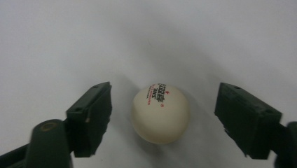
### Width across the table tennis ball seen at [160, 113], please. A rough figure will do.
4 cm

### From the camera, how far is the table tennis ball seen at [160, 113]? A rough figure will do.
9 cm

